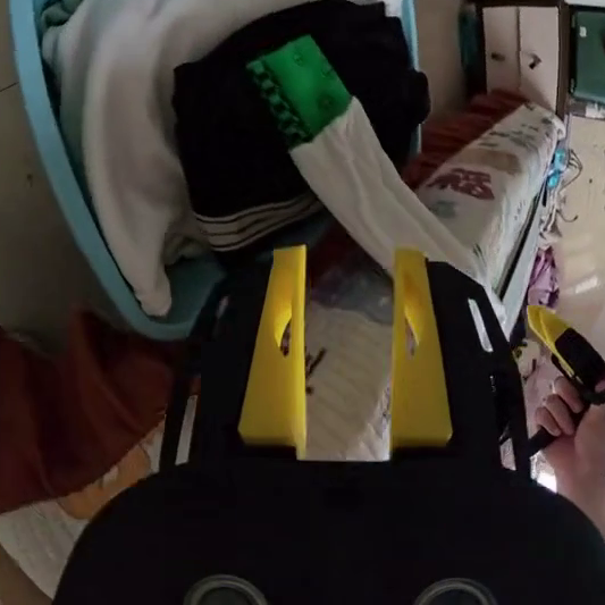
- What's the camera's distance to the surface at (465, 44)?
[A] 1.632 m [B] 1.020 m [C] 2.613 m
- [B]
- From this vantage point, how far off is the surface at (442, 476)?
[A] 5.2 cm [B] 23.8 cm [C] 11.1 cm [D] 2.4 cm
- [A]
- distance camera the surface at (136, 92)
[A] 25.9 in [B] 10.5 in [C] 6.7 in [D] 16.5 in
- [B]
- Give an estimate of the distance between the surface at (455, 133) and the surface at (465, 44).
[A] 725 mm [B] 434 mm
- [A]
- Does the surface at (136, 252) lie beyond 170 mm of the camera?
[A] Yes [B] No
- [A]
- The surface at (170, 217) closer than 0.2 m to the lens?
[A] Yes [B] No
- [B]
